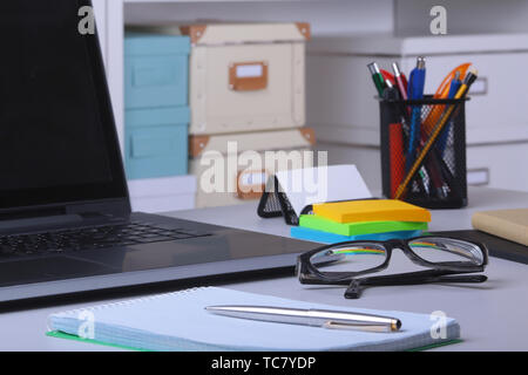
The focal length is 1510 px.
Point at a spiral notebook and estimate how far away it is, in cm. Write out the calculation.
Pixel: (231, 333)
Endpoints: (48, 319), (457, 333)
Size in pixels = sqrt((457 - 48)**2 + (333 - 319)**2) = 409 px
Actual size ~ 23.2 cm
Depth = focal length * actual size / size in pixels = 1510 * 23.2 / 409 = 85.7 cm
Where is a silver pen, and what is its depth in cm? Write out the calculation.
Pixel: (309, 318)
Endpoints: (205, 308), (400, 325)
Size in pixels = sqrt((400 - 205)**2 + (325 - 308)**2) = 196 px
Actual size ~ 11.2 cm
Depth = focal length * actual size / size in pixels = 1510 * 11.2 / 196 = 86.3 cm
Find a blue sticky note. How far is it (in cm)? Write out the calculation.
Pixel: (347, 238)
Endpoints: (291, 234), (419, 236)
Size in pixels = sqrt((419 - 291)**2 + (236 - 234)**2) = 128 px
Actual size ~ 10.0 cm
Depth = focal length * actual size / size in pixels = 1510 * 10.0 / 128 = 118.0 cm
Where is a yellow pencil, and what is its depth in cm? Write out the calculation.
Pixel: (437, 133)
Endpoints: (396, 198), (475, 69)
Size in pixels = sqrt((475 - 396)**2 + (198 - 69)**2) = 151 px
Actual size ~ 13.7 cm
Depth = focal length * actual size / size in pixels = 1510 * 13.7 / 151 = 137.0 cm
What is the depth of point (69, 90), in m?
1.22
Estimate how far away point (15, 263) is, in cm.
98.3
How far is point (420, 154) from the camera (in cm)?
135.0
